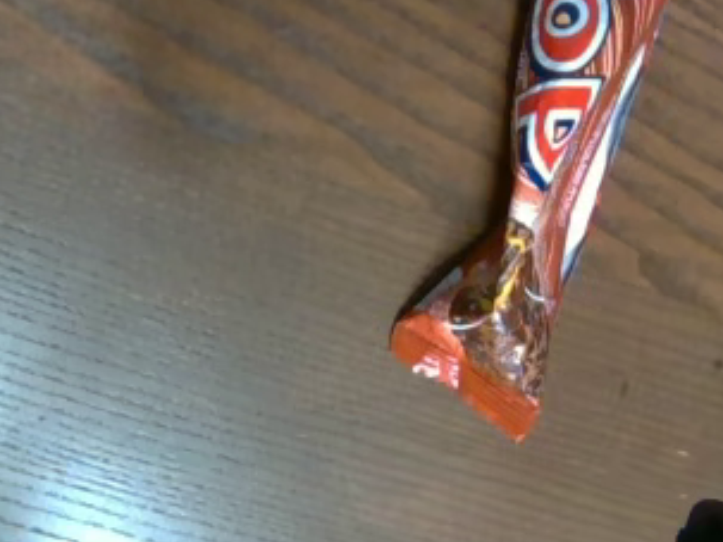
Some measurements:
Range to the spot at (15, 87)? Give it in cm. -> About 21.5 centimetres.
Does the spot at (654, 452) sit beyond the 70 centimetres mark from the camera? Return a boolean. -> False
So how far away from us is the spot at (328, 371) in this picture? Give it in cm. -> Depth: 25.7 centimetres.
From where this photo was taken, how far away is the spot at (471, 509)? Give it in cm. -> Its depth is about 28.1 centimetres.
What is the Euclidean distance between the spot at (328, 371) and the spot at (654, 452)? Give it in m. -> They're about 0.131 metres apart.
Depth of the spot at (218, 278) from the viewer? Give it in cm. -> Close to 24.1 centimetres.
